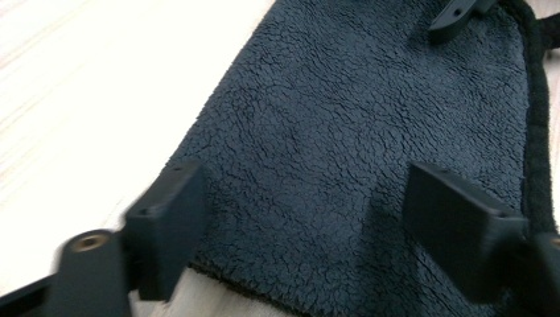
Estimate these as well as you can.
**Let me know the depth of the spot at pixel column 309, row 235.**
9.4 centimeters.

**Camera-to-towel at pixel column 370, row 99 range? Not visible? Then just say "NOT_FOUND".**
13.3 centimeters.

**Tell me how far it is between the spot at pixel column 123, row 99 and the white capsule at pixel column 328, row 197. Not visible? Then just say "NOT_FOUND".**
NOT_FOUND

